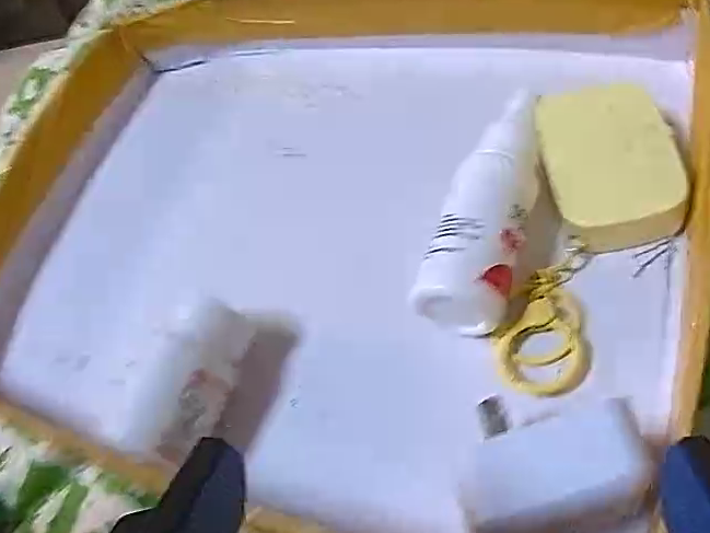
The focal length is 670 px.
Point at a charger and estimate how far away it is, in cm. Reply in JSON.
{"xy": [550, 476], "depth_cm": 15.4}
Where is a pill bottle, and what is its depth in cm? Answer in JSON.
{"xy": [195, 377], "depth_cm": 20.7}
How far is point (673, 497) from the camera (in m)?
0.102
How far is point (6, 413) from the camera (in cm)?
21.3
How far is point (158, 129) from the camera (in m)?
0.331
